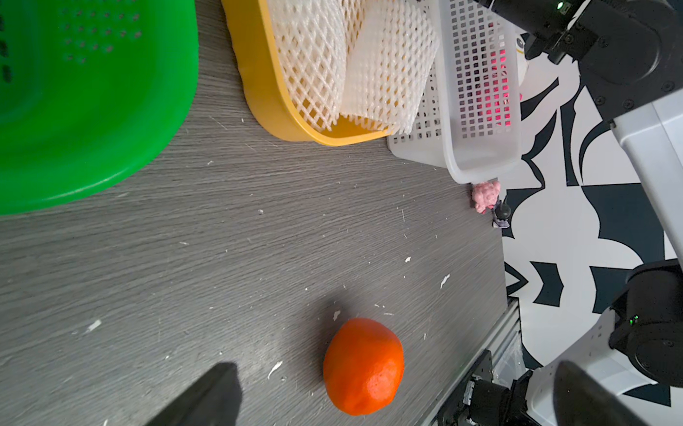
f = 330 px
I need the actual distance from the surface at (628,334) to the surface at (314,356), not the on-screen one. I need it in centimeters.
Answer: Around 30.2 cm.
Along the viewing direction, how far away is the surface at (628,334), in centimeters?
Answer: The depth is 28.1 cm.
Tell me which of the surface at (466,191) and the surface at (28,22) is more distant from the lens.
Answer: The surface at (466,191) is further.
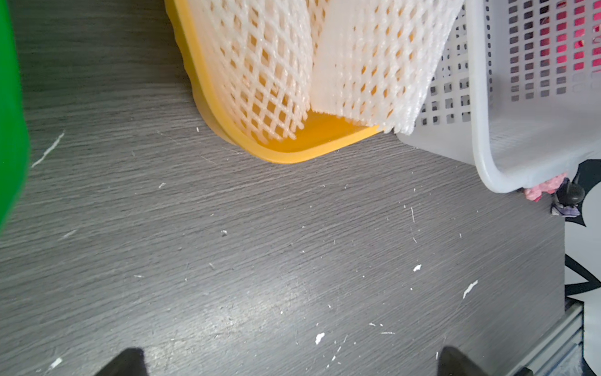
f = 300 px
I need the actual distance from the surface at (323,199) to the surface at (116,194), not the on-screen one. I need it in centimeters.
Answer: Around 15.8 cm.
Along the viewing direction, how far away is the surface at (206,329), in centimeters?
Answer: The depth is 21.3 cm.
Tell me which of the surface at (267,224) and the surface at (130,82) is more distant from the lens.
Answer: The surface at (267,224) is further.
